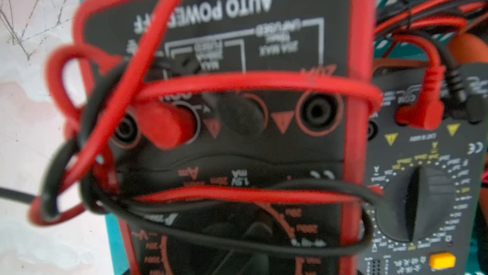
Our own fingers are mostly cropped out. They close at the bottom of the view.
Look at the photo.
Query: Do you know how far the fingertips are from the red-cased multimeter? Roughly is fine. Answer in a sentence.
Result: Measured at the fingertips, my distance to the red-cased multimeter is 94 mm.
